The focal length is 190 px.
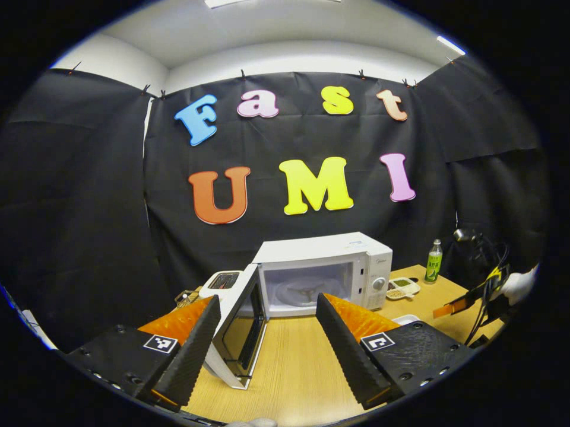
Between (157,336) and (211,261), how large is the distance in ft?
2.800

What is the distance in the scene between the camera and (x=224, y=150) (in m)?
0.865

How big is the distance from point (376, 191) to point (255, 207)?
612 mm

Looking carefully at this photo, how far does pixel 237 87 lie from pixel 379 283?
125.6cm

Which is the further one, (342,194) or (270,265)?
(342,194)

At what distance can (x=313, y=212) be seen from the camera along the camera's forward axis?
892 millimetres

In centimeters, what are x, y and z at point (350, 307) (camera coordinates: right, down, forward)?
(4.7, 7.5, 11.3)

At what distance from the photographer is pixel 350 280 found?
1.723ft

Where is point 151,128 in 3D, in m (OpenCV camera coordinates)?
(-0.778, -0.582, 0.806)

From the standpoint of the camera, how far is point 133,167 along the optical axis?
69.7cm

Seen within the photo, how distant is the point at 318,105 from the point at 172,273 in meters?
1.296

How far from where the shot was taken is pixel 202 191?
0.848m

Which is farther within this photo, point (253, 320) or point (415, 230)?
point (415, 230)

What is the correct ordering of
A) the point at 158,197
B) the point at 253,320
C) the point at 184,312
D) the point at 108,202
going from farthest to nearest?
the point at 158,197 → the point at 108,202 → the point at 253,320 → the point at 184,312

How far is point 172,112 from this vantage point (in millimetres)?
826

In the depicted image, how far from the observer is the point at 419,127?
821mm

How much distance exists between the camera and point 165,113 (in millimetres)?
820
